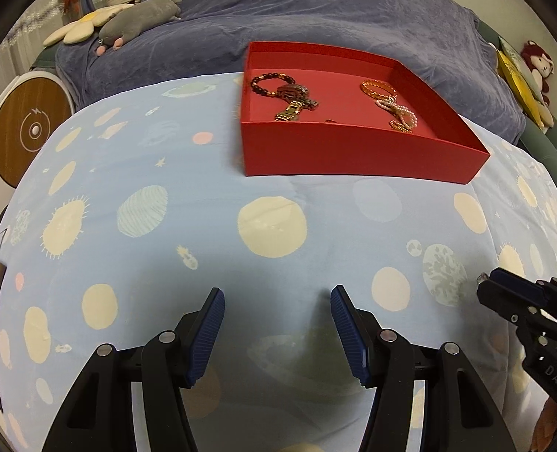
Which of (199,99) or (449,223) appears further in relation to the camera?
(199,99)

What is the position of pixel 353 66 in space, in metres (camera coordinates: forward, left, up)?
(0.283, -0.118, 0.255)

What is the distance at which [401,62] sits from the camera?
21.44 inches

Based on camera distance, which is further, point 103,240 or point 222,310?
point 103,240

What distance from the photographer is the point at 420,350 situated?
6.7 centimetres

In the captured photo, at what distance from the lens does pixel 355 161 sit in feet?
0.531

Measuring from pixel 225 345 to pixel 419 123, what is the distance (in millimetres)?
323

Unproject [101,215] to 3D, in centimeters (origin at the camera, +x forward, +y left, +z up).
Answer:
(14.8, 14.7, 1.0)

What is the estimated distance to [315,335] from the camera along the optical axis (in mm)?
115

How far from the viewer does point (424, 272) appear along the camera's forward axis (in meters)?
0.136

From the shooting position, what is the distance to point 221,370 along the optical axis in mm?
102

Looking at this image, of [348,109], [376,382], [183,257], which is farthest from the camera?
[348,109]

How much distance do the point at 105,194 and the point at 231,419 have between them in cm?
19.9

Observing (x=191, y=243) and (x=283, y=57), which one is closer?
(x=191, y=243)

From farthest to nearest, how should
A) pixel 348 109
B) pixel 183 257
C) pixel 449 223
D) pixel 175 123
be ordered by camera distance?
pixel 348 109, pixel 175 123, pixel 449 223, pixel 183 257

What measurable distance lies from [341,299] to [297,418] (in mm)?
71

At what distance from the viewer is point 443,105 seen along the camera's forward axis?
197 mm

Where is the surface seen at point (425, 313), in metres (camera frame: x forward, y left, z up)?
(0.120, -0.098, -0.057)

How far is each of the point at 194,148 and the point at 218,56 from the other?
0.638m

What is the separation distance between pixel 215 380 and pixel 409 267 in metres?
0.142

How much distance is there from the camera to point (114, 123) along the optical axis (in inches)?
8.64

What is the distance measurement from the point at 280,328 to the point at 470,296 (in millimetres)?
150

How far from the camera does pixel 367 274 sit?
5.28 inches
